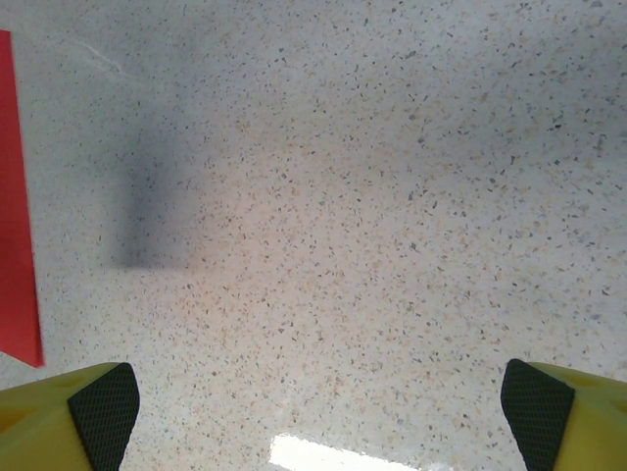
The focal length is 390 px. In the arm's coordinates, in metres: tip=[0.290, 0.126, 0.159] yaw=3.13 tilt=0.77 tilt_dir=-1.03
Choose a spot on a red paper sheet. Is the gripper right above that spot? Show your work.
Red paper sheet: pixel (21, 338)
Going straight down, the gripper lands at: (437, 337)
Gap right in the image ≈ -0.228 m
Gap up in the image ≈ 0.000 m
Image right, in the arm's axes = (cos(yaw), sin(yaw)) = (cos(3.13), sin(3.13)) = (-1.000, 0.012)
Image up, in the arm's axes = (-sin(yaw), cos(yaw)) = (-0.012, -1.000)
Move = gap right * image right + gap up * image up = -0.228 * (-1.000, 0.012) + 0.000 * (-0.012, -1.000) = (0.228, -0.003) m
New position = tip + move = (0.290, 0.126) + (0.228, -0.003) = (0.518, 0.123) m
Length of the move = sqrt(0.228^2 + (-0.003)^2) = 0.228 m
Lined up (within 0.02 m)? 0.228 >= 0.02, so no
